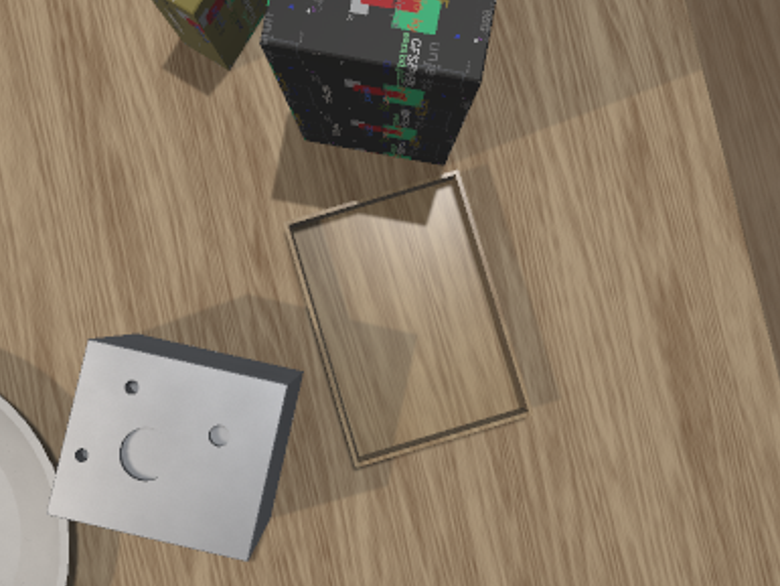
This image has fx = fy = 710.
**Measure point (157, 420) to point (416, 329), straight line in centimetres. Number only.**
14

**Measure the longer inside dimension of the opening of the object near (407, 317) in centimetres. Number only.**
13

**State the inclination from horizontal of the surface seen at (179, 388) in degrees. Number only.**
0

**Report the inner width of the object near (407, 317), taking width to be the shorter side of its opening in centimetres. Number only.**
9

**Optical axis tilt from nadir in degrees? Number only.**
1

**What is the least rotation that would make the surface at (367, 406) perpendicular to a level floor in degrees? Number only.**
90

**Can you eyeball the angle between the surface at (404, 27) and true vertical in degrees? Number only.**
90

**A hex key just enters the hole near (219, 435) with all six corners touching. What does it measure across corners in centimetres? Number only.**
1

